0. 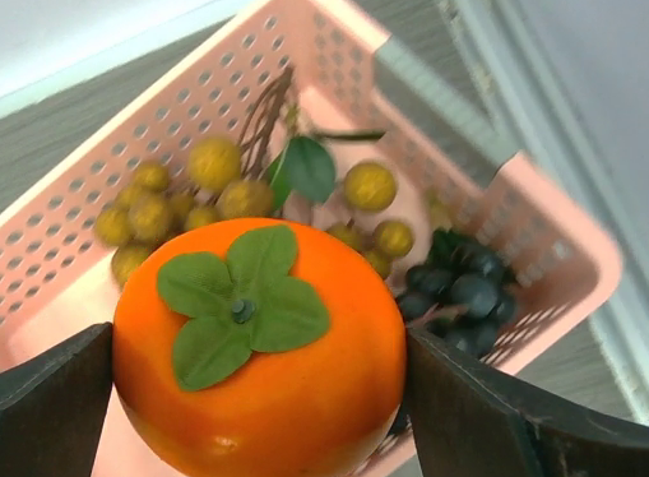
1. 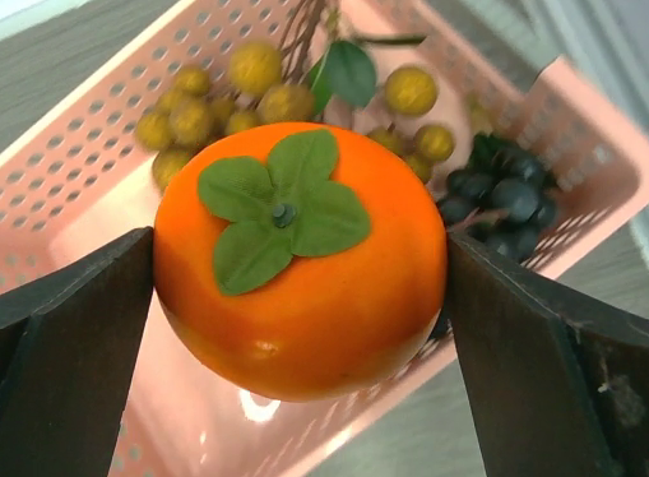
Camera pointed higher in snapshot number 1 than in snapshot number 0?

no

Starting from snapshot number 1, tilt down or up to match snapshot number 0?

up

